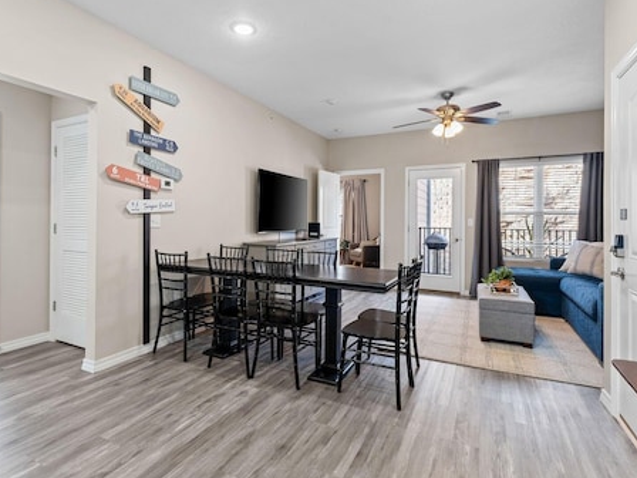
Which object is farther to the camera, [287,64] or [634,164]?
[287,64]

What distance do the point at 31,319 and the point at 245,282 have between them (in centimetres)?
225

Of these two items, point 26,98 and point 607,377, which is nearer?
point 607,377

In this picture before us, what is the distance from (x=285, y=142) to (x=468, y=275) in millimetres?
3628

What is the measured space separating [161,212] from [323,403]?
2172mm

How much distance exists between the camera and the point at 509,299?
3.99 metres

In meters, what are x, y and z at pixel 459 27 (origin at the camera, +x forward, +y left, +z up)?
(3.08, -1.14, 1.73)

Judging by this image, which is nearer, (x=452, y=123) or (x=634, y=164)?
(x=634, y=164)

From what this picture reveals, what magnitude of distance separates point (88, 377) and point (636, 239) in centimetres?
370

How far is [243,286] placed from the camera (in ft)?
10.1

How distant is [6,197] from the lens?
10.4 ft

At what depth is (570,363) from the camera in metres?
3.51

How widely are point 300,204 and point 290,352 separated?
2.83 m

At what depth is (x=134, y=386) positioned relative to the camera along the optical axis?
2.71m

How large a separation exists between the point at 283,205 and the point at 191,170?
1.83 m

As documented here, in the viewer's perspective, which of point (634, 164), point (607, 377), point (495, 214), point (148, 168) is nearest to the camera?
point (634, 164)

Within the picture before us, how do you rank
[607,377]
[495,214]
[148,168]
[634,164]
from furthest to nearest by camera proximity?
[495,214]
[148,168]
[607,377]
[634,164]

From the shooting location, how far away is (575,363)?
3.52m

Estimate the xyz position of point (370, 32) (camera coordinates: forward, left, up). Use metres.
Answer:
(3.13, -0.42, 1.75)

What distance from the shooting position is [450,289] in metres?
6.51

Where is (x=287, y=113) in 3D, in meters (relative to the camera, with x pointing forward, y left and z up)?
(5.45, 0.47, 1.88)

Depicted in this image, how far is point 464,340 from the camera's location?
4039 mm

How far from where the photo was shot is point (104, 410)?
7.75 feet
